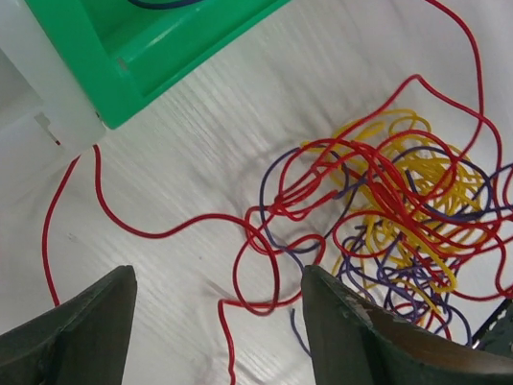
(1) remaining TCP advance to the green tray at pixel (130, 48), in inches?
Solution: 1.7in
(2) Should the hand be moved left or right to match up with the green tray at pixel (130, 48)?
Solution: Left
